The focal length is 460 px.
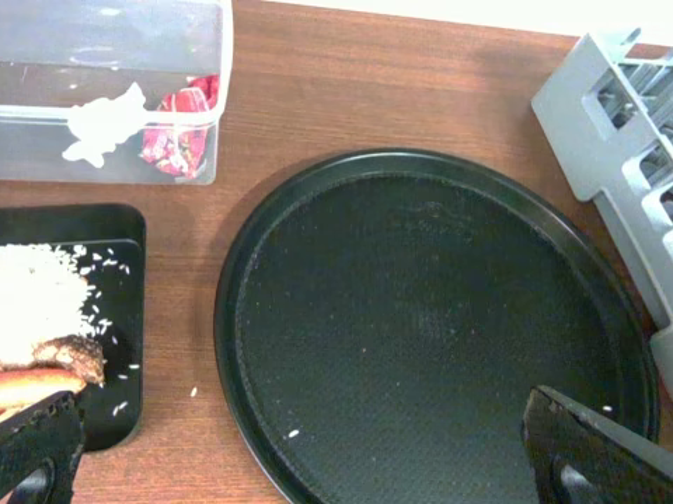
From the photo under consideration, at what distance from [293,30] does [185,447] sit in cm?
49.6

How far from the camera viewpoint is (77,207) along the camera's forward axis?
0.35m

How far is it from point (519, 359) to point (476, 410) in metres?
0.06

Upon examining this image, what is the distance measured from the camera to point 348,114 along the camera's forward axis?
20.11 inches

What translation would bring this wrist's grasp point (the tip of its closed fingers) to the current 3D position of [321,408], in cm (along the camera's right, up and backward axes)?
(-0.4, -8.4, -24.7)

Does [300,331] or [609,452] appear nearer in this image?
[609,452]

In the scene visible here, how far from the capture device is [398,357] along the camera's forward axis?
374mm

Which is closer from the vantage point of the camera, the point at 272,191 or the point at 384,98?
the point at 272,191

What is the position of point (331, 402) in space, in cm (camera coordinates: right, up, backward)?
(-0.4, -11.4, -34.5)

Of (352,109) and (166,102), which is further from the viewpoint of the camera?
(352,109)

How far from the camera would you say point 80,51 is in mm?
469

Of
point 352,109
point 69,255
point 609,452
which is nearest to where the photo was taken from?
point 609,452

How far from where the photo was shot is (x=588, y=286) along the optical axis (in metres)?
0.44

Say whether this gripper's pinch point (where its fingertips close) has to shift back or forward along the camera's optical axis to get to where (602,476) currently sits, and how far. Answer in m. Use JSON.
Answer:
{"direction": "back", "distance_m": 0.019}

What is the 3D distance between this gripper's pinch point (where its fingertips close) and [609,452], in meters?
0.05

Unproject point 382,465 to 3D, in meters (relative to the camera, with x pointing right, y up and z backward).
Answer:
(0.032, -0.154, -0.330)

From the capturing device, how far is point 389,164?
18.21 inches

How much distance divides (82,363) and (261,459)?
0.14m

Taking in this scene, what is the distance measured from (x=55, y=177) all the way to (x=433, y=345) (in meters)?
0.36

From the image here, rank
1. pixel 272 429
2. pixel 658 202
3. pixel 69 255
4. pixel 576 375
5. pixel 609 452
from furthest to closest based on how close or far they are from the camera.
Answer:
pixel 658 202, pixel 576 375, pixel 69 255, pixel 272 429, pixel 609 452

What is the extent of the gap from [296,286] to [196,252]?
92 mm

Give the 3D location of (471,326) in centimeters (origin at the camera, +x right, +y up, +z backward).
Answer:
(11.6, -6.5, -40.1)

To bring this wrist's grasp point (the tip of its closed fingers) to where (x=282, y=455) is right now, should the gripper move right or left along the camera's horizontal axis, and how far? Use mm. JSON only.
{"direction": "left", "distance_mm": 31}

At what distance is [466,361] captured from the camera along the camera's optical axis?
38.3cm

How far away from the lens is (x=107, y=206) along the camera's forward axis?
0.35 metres

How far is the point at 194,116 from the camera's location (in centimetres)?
33.6

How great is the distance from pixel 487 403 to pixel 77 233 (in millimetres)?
363
